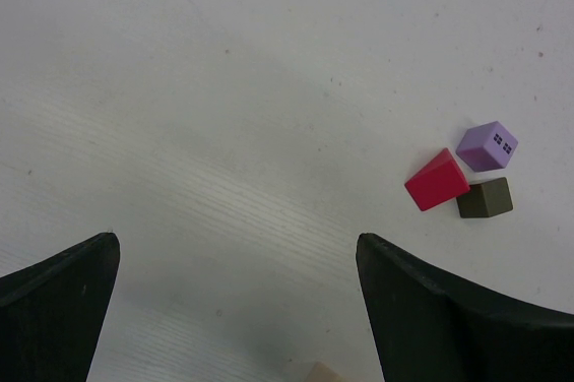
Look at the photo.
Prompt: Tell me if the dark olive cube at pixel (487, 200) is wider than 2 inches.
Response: no

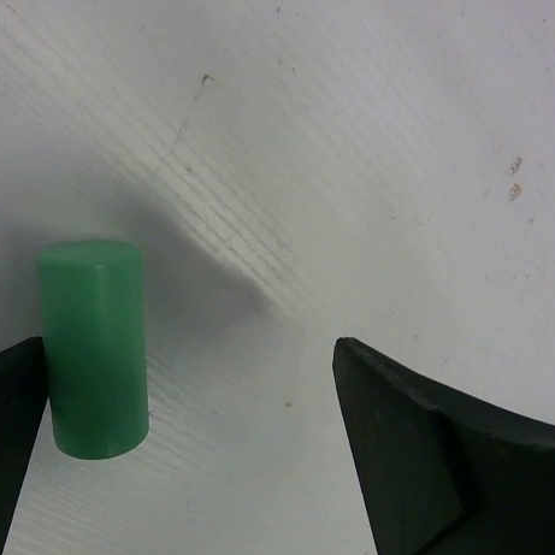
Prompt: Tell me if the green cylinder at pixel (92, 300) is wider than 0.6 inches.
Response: yes

